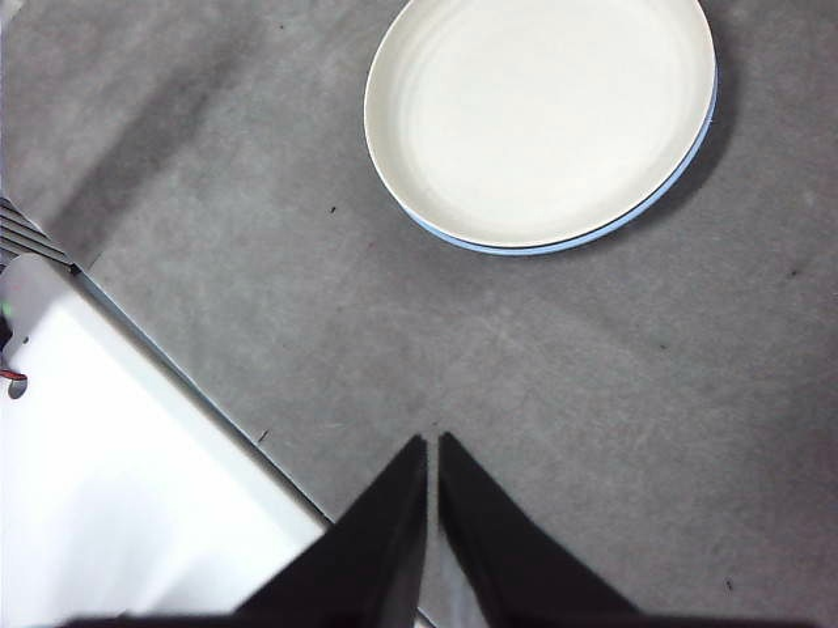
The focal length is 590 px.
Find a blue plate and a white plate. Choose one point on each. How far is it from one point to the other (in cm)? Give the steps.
Blue plate: at (575, 242), depth ≈ 32.4 cm
White plate: at (540, 119), depth ≈ 36.7 cm
Difference in the image plane ≈ 8.2 cm
Depth difference = 36.7 − 32.4 = 4.3 cm
Distance = √(difference in the image plane² + depth difference²) = √(8.2² + 4.3²) = 9.3 cm
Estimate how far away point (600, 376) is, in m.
0.315
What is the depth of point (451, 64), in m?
0.402
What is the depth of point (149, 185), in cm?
47.3
